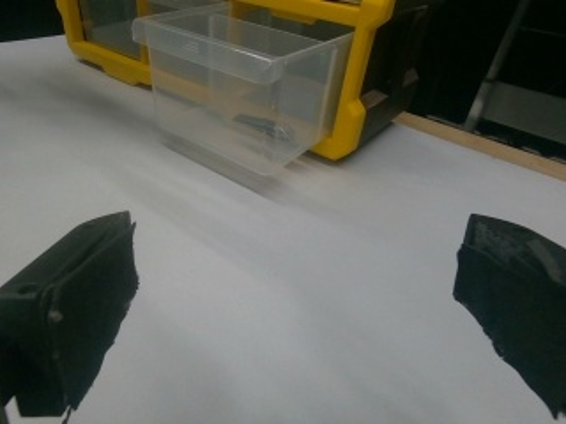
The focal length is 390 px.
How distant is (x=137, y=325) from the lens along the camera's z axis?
0.179 m

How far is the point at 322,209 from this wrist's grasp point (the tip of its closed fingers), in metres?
0.166

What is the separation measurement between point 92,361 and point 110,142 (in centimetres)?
28.4

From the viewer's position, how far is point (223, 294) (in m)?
0.202

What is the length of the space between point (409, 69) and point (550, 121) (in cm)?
136.6

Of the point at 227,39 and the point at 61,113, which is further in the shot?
the point at 61,113

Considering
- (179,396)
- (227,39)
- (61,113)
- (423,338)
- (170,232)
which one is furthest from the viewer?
(61,113)

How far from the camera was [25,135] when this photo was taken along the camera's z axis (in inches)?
12.14

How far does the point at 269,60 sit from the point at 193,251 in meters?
0.115

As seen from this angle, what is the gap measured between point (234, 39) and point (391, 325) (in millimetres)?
251

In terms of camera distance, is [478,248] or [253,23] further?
[253,23]

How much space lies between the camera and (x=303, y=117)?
26.6 centimetres

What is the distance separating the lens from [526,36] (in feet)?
4.485

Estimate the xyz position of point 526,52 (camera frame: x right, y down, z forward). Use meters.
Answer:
(0.840, -0.556, 1.387)

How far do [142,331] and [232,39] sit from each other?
24.1 centimetres

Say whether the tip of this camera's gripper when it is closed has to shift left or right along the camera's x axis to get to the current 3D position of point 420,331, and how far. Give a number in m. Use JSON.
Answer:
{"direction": "right", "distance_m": 0.069}

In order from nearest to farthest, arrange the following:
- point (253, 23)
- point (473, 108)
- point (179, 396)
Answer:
point (179, 396), point (253, 23), point (473, 108)

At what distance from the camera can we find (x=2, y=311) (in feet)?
0.187

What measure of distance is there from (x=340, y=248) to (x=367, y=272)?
2.4 centimetres

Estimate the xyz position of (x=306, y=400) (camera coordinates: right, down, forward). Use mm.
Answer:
(10, 79, 162)

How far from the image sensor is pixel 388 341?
0.630ft

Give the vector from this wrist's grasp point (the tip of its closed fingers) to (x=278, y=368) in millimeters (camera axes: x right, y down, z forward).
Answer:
(-3, 64, 59)

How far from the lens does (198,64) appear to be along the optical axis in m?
0.245

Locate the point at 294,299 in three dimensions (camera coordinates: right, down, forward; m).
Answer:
(0.006, 0.047, 0.206)

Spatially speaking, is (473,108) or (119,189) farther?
(473,108)

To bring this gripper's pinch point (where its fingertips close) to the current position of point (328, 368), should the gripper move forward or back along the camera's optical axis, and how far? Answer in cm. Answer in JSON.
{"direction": "forward", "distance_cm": 6.3}

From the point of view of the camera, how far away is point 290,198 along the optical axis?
0.928 ft
